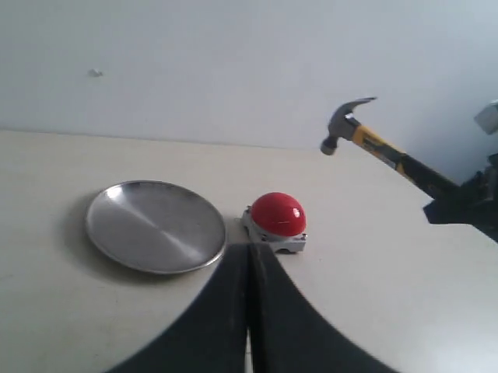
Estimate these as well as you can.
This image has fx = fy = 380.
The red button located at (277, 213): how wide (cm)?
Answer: 8.2 centimeters or so.
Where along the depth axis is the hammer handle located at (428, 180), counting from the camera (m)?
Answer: 0.351 meters.
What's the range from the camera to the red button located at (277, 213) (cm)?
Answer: I'd say 57.3 centimeters.
